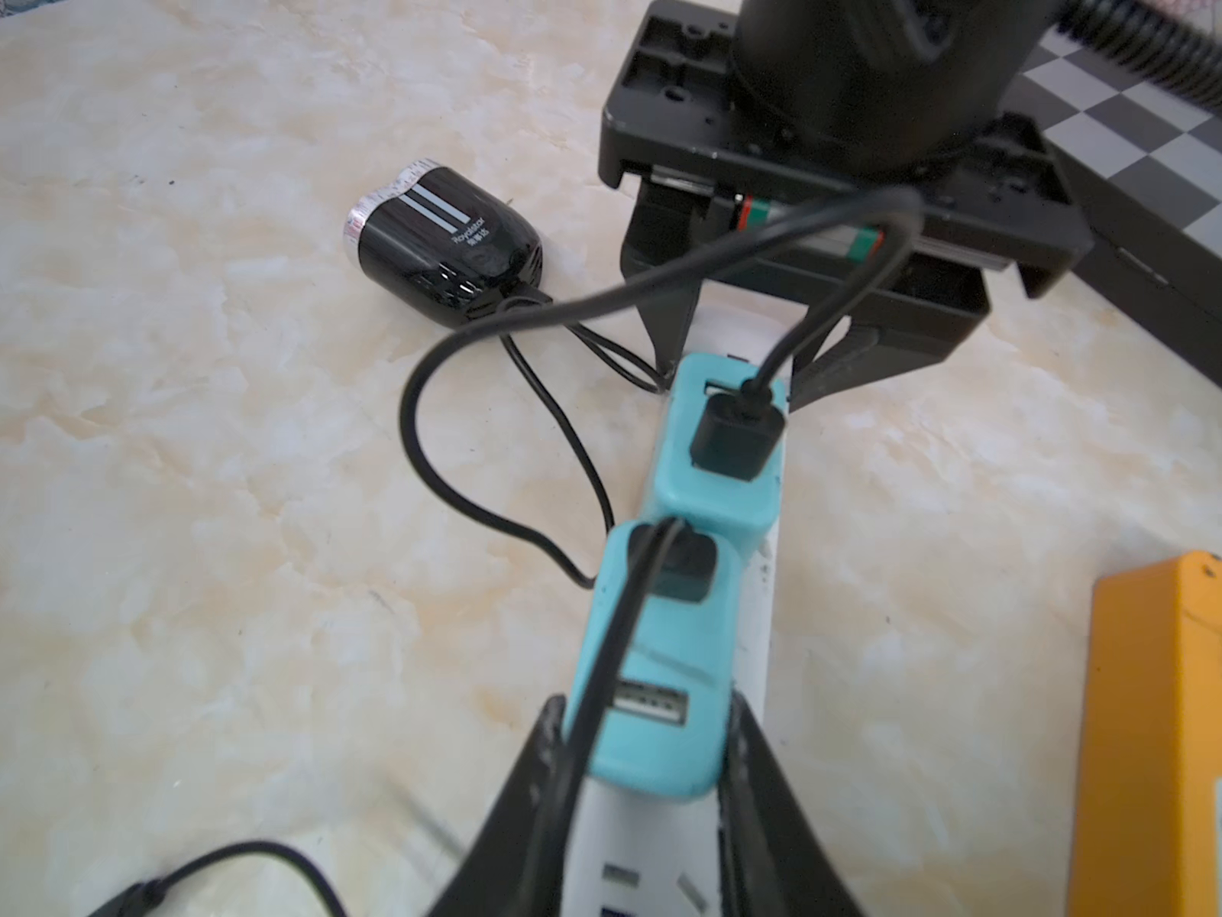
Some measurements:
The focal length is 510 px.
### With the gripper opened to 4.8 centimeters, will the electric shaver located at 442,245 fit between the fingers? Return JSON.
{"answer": false}

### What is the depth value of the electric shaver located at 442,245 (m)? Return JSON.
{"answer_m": 0.190}

